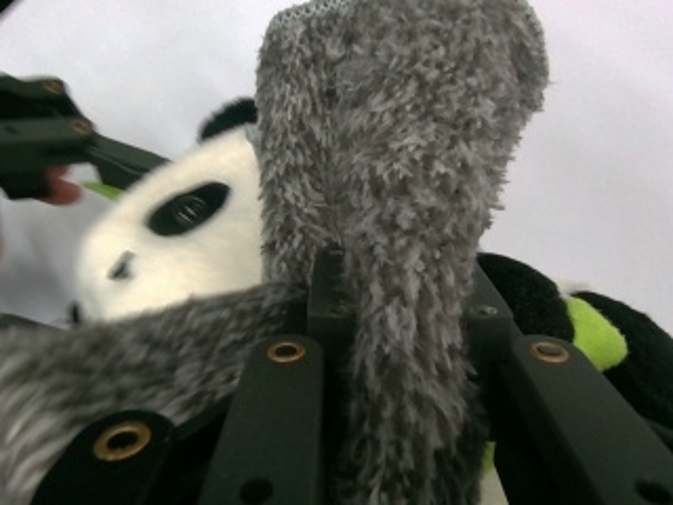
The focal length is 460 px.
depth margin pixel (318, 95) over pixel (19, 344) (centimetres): 3
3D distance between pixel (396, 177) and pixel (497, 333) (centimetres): 3
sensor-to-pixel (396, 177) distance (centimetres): 8
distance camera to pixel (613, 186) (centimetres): 20
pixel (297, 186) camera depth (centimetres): 12
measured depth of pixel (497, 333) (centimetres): 8
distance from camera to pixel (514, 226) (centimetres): 21
